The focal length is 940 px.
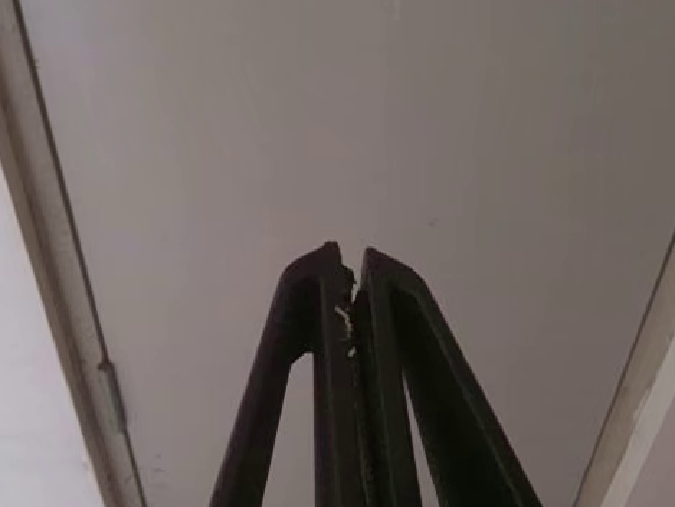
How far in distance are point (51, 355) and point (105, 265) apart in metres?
0.108

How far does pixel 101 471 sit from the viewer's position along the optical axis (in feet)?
3.288

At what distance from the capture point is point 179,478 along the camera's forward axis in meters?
1.049

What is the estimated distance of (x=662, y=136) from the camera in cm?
75.5

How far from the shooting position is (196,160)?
761mm

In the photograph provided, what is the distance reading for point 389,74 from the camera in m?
0.713

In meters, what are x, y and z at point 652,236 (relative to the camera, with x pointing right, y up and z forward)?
(0.263, 0.012, 0.821)

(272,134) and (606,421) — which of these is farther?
(606,421)

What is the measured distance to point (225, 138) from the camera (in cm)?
74.6

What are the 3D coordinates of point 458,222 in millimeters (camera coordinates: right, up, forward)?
(98, 24, 806)

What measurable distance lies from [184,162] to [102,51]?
0.112 m

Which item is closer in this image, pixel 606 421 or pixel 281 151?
pixel 281 151

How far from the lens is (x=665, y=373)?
0.914m

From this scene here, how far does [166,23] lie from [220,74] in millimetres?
55

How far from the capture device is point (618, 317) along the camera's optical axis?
887 millimetres

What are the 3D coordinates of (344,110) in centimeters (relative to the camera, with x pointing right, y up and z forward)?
(0.2, 10.8, 73.2)

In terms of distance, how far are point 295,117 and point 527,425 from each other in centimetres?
44.3

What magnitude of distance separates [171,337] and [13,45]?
1.058 ft

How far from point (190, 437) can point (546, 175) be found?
0.470m

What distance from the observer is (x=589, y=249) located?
2.719ft
